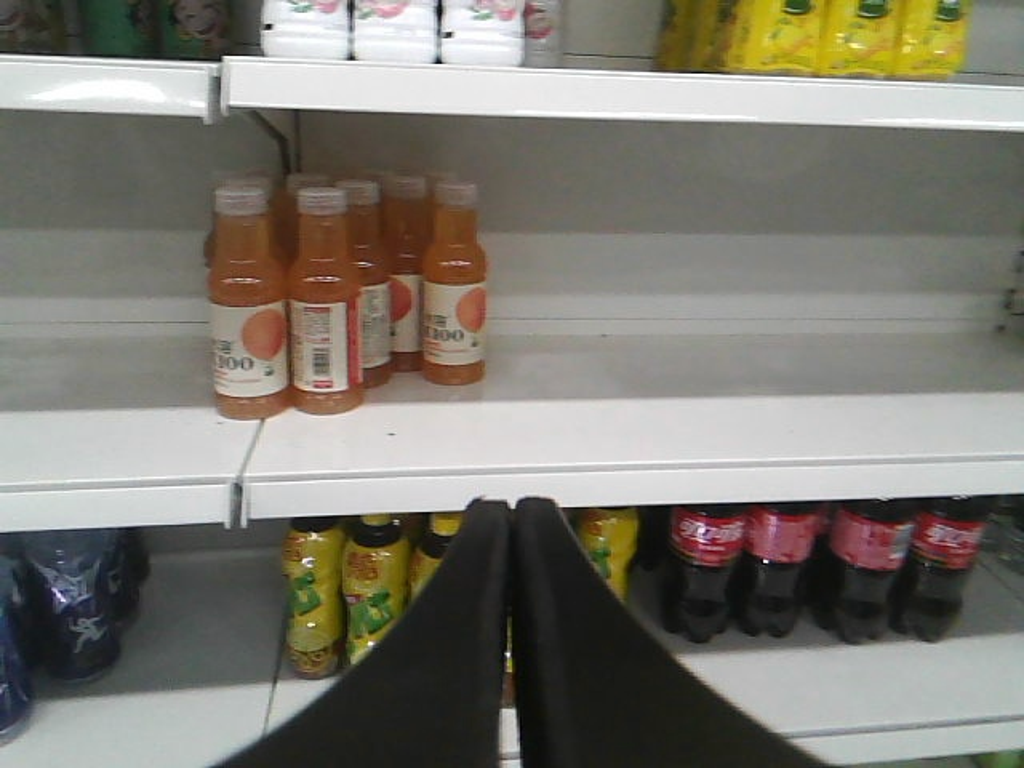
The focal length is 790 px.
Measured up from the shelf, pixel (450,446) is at 0.0 centimeters.
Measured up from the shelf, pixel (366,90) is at 28.6 centimeters.
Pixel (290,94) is 28.2 centimeters above the shelf.
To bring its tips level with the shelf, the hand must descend 24.2 centimeters.
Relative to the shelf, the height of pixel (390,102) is 27.9 centimeters.
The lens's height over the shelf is 31.4 centimeters.
